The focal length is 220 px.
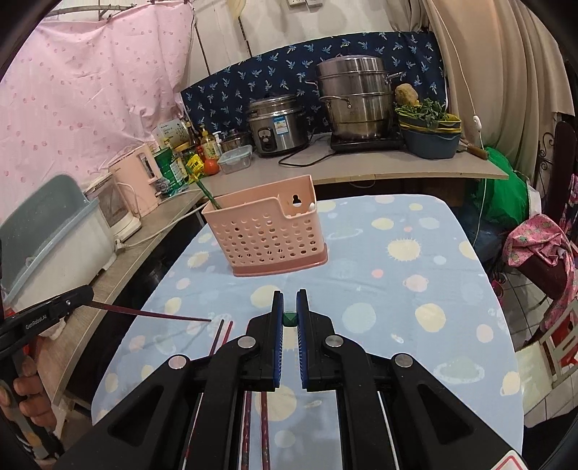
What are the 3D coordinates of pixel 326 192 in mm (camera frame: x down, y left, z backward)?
(-157, -109, -674)

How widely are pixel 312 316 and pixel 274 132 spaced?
0.893 m

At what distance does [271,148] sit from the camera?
886 millimetres

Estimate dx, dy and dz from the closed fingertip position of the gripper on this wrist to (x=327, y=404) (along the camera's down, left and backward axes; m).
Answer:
(0.149, -0.041, -0.077)

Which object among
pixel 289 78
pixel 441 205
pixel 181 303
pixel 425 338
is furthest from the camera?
pixel 289 78

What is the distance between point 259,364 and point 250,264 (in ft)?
1.134

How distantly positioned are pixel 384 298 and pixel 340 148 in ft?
2.058

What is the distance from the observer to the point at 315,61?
822mm

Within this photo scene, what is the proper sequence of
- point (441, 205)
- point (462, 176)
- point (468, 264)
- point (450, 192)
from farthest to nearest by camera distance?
point (450, 192) > point (462, 176) > point (441, 205) > point (468, 264)

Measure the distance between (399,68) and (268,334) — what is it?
1230 millimetres

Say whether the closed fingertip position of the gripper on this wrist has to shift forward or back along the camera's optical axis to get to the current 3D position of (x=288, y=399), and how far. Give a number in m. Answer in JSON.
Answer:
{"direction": "forward", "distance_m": 0.093}

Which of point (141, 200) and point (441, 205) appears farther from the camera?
point (141, 200)

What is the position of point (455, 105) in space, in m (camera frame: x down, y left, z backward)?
(-0.639, -0.768, -0.679)

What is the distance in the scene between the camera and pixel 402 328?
255 mm

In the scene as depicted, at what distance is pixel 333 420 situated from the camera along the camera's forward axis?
0.188 metres

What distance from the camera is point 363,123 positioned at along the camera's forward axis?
2.226 feet

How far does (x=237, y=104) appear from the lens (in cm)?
105.8

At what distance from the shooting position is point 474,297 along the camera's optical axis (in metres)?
0.246

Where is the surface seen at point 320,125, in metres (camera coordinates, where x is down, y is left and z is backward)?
(-0.638, -0.161, -1.093)

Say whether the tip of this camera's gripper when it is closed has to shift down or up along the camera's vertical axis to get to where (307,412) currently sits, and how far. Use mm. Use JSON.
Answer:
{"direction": "down", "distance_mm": 159}

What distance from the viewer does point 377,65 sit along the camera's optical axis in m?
0.545

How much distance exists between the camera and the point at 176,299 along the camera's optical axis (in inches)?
16.30

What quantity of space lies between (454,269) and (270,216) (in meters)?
0.317

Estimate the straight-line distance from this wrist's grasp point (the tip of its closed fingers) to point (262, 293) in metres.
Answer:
0.259

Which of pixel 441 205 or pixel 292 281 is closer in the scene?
pixel 292 281

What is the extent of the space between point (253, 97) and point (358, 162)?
0.755 m
